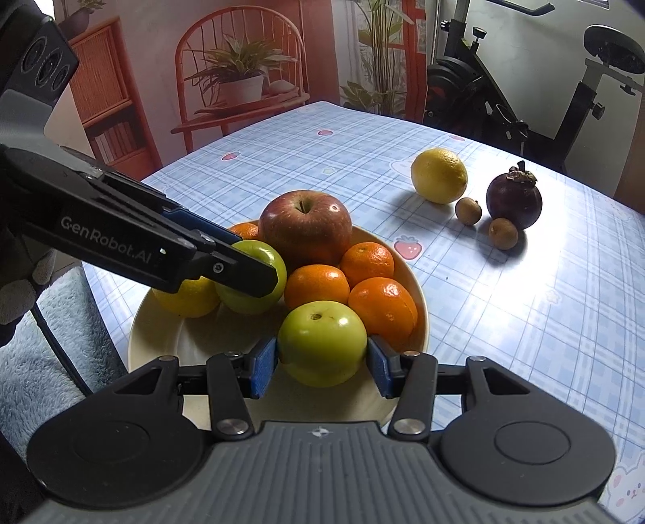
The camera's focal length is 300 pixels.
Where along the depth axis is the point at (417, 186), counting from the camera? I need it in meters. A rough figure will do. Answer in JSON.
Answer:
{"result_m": 0.28}
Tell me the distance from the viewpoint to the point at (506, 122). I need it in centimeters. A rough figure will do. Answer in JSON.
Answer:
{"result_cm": 66}
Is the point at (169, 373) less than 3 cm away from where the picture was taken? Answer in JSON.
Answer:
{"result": false}
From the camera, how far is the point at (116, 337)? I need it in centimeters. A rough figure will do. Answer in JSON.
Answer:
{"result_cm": 20}
